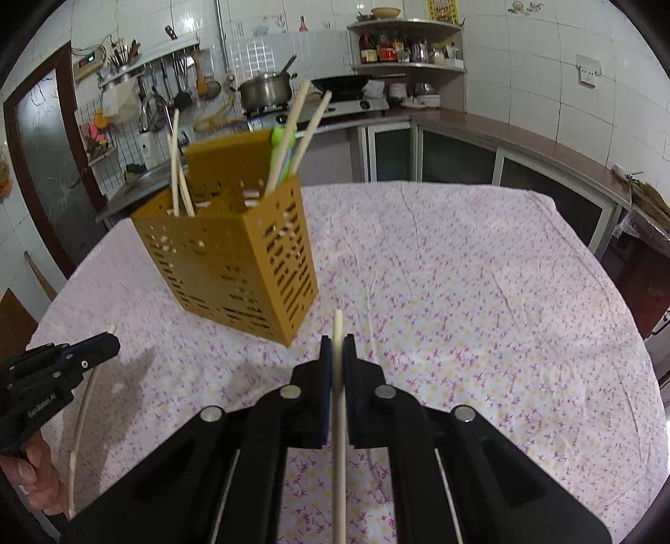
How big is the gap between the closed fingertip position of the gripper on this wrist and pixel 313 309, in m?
0.124

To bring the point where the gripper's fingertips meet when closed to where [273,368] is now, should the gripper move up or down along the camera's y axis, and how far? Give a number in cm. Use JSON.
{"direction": "down", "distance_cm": 4.3}

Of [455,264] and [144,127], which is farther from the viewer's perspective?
[144,127]

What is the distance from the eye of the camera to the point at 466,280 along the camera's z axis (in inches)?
9.90

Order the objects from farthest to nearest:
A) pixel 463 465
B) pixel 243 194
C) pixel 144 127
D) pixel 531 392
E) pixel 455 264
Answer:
pixel 144 127 → pixel 455 264 → pixel 243 194 → pixel 531 392 → pixel 463 465

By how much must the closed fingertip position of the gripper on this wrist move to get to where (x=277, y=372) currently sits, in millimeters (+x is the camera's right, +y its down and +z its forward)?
(-50, 45, 73)

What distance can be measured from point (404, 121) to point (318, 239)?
1134 millimetres

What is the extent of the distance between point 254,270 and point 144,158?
56.67 inches

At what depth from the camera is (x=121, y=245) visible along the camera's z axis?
1.339ft

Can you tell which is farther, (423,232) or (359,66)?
(359,66)

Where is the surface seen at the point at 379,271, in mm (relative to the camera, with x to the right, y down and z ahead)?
(47, -3, 277)

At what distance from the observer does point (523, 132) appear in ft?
2.971

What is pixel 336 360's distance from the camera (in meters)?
0.116

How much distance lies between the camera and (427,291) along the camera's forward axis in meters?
0.248

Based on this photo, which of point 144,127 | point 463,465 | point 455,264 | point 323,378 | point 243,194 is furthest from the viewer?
point 144,127

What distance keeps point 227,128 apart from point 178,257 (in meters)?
1.395

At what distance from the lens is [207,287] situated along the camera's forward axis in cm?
20.6

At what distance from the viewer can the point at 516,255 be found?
270mm

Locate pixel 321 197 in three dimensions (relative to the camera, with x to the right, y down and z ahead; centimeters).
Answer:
(-2.4, -13.1, 42.5)

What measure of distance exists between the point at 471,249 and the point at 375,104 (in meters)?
1.119

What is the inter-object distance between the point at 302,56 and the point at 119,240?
4.851ft

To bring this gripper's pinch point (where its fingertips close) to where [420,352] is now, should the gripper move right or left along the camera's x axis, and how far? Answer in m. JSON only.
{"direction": "right", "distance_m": 0.069}

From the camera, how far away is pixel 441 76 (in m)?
1.268

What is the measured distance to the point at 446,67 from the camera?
42.45 inches

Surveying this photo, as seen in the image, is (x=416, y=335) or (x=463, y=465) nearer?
(x=463, y=465)

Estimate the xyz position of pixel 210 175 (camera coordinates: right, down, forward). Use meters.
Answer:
(-0.123, -0.098, 0.218)

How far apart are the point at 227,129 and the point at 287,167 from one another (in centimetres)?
140.4
